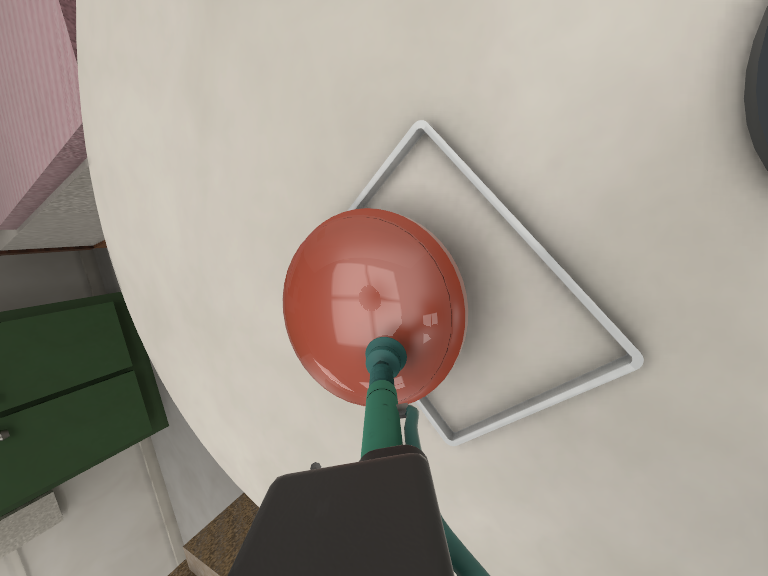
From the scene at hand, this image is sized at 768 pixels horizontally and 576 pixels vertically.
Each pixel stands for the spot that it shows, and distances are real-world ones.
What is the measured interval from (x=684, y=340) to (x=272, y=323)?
0.450 meters

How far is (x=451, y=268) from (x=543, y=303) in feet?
0.300

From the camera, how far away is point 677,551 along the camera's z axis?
0.236 metres

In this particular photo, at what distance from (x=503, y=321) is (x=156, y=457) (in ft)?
13.525

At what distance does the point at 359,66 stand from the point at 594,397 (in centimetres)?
37.6

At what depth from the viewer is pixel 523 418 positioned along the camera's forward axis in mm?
277

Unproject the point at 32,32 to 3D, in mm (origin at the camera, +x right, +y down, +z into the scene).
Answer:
(-877, -638, 718)

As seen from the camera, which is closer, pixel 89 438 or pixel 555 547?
pixel 555 547

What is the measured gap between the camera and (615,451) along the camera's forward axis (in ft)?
0.799

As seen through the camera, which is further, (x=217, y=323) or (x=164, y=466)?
(x=164, y=466)

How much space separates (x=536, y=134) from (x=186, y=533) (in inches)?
177.72

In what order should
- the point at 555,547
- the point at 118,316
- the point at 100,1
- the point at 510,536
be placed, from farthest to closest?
the point at 118,316 → the point at 100,1 → the point at 510,536 → the point at 555,547

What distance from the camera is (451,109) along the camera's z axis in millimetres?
253

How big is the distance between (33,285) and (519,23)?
150.33 inches

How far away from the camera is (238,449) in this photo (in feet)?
1.873

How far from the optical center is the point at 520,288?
255mm

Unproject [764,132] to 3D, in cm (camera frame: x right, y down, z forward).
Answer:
(21.4, -8.7, 16.2)

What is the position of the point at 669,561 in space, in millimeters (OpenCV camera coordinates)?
(238, 228, 240)

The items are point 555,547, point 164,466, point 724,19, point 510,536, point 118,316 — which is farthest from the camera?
point 164,466

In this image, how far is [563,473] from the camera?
26.9 cm

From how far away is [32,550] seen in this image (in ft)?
7.646

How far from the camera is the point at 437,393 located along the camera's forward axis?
319 mm
